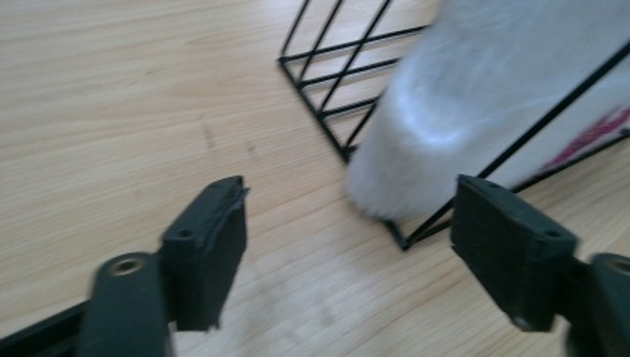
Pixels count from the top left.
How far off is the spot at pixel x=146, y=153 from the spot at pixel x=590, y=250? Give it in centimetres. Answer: 25 centimetres
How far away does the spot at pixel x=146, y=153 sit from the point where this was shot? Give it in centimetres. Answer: 18 centimetres
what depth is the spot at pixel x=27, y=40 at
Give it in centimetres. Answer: 23 centimetres
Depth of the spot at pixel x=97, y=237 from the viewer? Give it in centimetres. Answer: 16 centimetres
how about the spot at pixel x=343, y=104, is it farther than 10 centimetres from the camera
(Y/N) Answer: Y
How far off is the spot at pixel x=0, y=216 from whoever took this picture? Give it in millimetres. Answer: 157 millimetres
